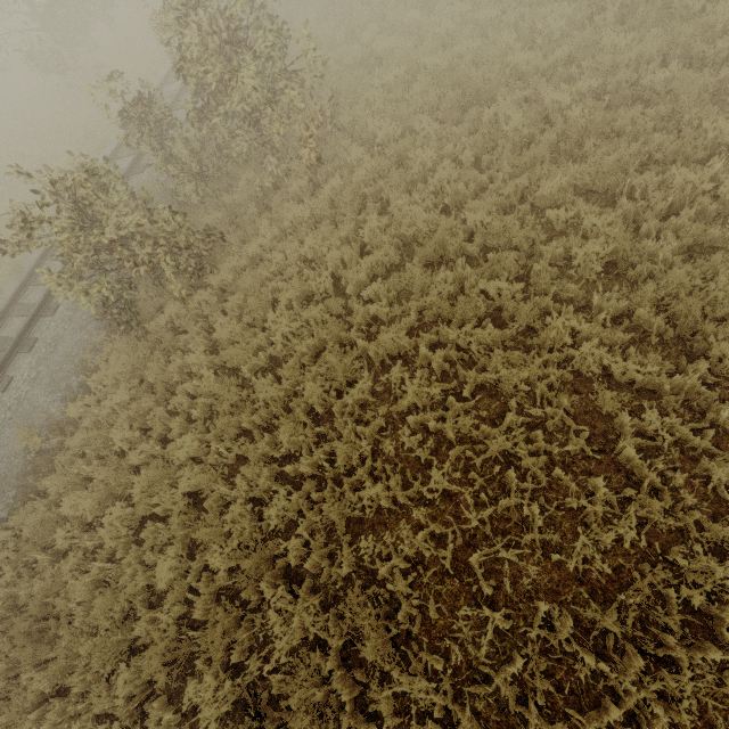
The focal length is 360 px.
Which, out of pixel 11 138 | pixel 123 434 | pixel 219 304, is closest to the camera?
pixel 123 434

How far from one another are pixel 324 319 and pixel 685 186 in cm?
589

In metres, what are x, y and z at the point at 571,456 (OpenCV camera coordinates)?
(2.69, 1.19, 4.74)

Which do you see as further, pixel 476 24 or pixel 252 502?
pixel 476 24

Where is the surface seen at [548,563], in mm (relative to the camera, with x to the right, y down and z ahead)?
(2182, 2358, 4324)

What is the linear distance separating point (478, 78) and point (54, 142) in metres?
19.3

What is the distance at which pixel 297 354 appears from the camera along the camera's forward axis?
21.9ft

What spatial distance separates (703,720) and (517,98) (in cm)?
990

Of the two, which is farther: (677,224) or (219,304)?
(219,304)

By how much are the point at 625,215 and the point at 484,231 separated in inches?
85.5

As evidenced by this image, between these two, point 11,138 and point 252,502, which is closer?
point 252,502

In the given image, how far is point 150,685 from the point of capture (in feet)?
17.2

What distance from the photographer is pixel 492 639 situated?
4203 mm

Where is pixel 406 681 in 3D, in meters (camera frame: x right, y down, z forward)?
(0.44, 3.38, 3.88)

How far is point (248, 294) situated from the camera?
25.9 feet

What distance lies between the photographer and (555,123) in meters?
7.32

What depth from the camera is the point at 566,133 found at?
7.05m

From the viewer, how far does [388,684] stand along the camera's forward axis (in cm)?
434

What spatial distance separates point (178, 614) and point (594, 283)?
26.3 ft

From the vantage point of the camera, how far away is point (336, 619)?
4766 millimetres

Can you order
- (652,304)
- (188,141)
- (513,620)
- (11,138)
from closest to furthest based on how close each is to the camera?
(513,620), (652,304), (188,141), (11,138)

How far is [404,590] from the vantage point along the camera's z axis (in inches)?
175

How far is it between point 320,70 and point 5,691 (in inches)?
505
